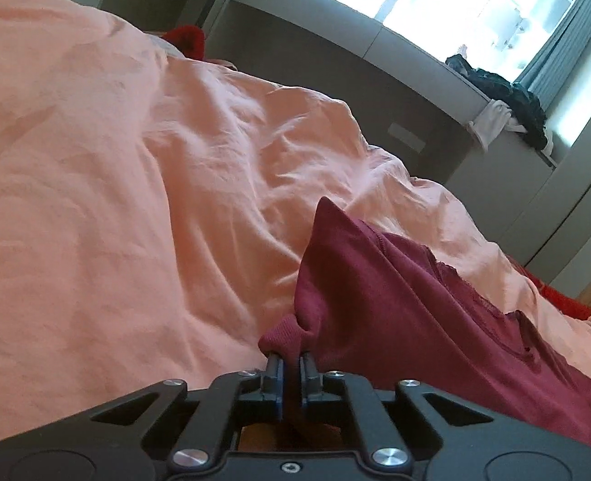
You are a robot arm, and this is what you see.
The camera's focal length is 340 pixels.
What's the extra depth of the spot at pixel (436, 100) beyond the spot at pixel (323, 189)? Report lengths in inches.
Depth difference is 41.9 in.
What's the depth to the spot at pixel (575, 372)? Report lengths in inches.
Roughly 12.6 in.
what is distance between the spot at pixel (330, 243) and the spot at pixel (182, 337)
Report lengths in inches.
Just about 4.4 in.
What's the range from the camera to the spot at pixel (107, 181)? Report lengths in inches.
I'd say 6.6 in.
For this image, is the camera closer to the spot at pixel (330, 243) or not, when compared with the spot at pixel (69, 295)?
Nope.
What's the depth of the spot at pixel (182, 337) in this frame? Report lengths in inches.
Roughly 5.9 in from the viewpoint.
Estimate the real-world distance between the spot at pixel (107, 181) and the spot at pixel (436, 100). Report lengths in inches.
Roughly 61.9 in.
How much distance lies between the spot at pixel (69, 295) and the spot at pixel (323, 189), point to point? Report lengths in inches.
Close to 10.3 in.
